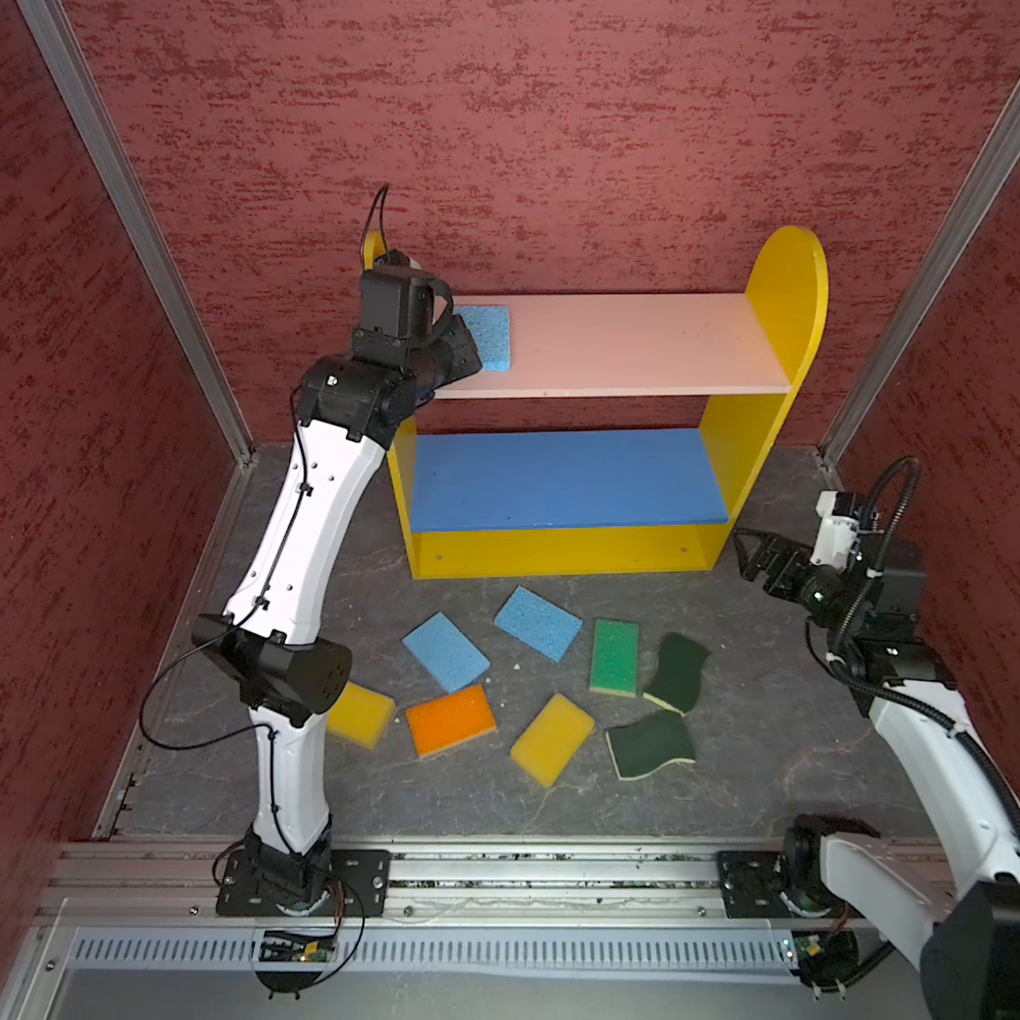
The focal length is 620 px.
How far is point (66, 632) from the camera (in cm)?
78.7
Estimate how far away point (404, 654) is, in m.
0.962
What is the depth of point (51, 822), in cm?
76.9
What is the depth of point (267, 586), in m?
0.491
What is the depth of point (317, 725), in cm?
59.5
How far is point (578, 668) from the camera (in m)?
0.942
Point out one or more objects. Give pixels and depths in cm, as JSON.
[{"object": "green yellow scrub sponge", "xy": [615, 655], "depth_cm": 93.9}, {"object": "yellow sponge", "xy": [361, 716], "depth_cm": 87.7}, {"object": "orange sponge", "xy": [451, 720], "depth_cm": 87.7}, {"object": "yellow sponge", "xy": [556, 739], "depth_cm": 86.4}, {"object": "yellow wooden shelf unit", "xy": [581, 427], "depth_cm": 123.6}]
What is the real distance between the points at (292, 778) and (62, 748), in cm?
41.4
